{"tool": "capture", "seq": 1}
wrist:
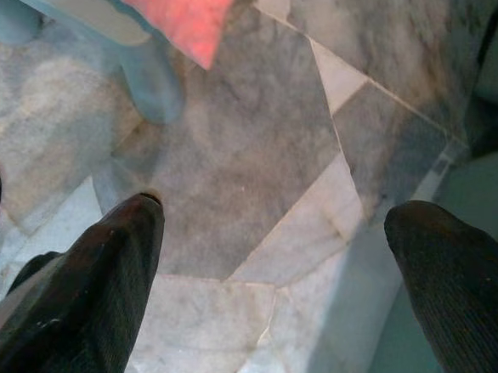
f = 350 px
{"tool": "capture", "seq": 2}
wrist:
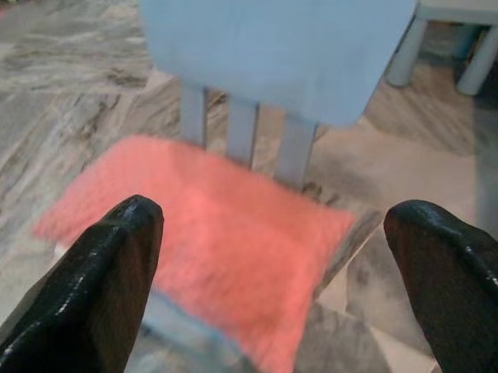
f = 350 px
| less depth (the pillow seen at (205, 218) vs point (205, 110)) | The pillow seen at (205, 218) |
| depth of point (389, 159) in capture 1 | 688mm |
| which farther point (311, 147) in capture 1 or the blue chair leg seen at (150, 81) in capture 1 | Point (311, 147) in capture 1 |
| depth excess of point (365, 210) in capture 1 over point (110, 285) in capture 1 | 619mm |
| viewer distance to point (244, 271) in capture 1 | 631mm |
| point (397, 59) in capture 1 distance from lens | 687mm |
